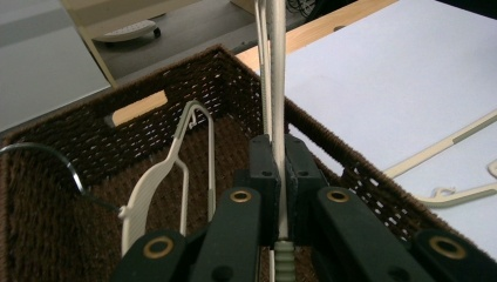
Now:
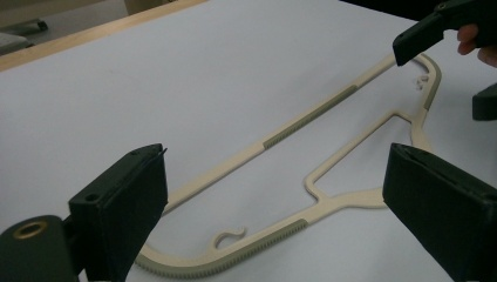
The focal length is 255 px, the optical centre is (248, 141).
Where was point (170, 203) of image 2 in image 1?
[403, 168]
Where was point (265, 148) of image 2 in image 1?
[454, 143]
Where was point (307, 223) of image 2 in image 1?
[495, 192]
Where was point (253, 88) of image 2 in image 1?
[432, 99]
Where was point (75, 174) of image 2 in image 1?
hidden
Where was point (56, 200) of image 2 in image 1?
hidden
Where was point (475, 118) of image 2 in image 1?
out of view
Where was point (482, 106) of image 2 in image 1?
moved
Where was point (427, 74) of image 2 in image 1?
out of view
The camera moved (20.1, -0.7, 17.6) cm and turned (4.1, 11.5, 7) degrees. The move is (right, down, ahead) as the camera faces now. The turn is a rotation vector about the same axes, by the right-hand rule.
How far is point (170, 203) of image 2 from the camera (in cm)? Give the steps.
In image 1: (403, 168)
Lens distortion: small
Corrected for the turn = (403, 168) rotated by (-4.1, -11.5, -7) degrees = (344, 169)
Parallax in x = 344 - 170 = 174 px
Pixels from centre = 344 - 248 = 96 px
Depth = (focal length * move right - pixels from centre * move ahead) / parallax = (255 * 20.1 - 96 * 17.6) / 174 = (5125.5 - 1689.6) / 174 = 3435.9 / 174 = 19.7 cm
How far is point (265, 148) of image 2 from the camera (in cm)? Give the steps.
In image 1: (454, 143)
Lens distortion: small
Corrected for the turn = (454, 143) rotated by (-4.1, -11.5, -7) degrees = (380, 141)
Parallax in x = 380 - 265 = 115 px
Pixels from centre = 380 - 248 = 132 px
Depth = (focal length * move right - pixels from centre * move ahead) / parallax = (255 * 20.1 - 132 * 17.6) / 115 = (5125.5 - 2323.2) / 115 = 2802.3 / 115 = 24.4 cm
